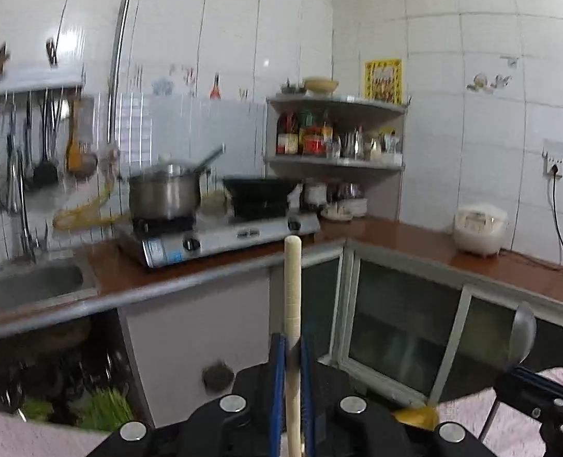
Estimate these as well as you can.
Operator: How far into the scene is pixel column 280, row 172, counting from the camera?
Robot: 175.2 centimeters
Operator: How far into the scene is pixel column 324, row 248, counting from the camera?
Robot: 122.9 centimeters
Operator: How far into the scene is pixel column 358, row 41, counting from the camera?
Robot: 174.5 centimeters
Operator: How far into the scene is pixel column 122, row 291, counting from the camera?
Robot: 71.3 centimeters
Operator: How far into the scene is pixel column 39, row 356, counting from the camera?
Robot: 61.6 centimeters
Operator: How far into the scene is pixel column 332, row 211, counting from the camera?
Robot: 169.3 centimeters
